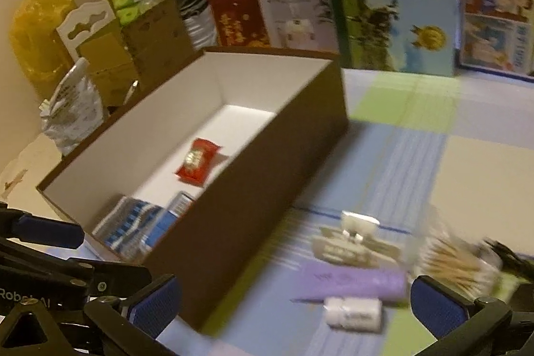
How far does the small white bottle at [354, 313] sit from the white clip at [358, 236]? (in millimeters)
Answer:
71 mm
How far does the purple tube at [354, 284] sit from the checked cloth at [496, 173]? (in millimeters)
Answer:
233 mm
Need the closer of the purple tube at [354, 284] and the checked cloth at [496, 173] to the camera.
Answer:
The purple tube
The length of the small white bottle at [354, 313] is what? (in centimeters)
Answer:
5.0 cm
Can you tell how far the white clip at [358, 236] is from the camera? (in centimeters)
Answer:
31.9 cm
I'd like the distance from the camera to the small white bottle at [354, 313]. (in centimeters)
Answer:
28.4 cm
